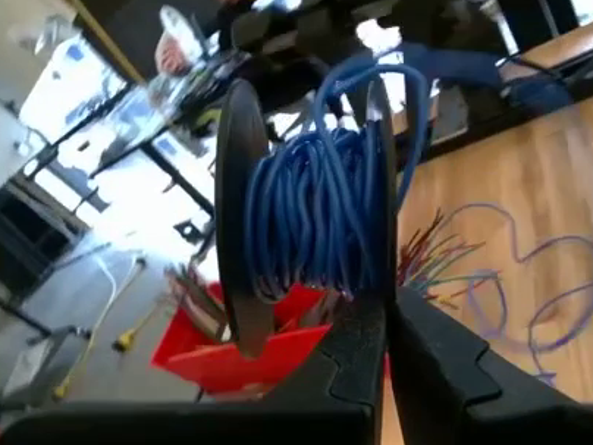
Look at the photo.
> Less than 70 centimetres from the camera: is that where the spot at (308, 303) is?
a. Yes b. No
a. Yes
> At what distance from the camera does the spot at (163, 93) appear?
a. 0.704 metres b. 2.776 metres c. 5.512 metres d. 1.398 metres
b. 2.776 metres
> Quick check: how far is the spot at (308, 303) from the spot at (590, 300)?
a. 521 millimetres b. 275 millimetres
b. 275 millimetres
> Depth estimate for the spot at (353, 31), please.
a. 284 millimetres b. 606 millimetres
a. 284 millimetres
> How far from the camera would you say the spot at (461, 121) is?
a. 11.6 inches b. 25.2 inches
b. 25.2 inches
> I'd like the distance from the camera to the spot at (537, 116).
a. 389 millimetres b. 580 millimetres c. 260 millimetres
b. 580 millimetres
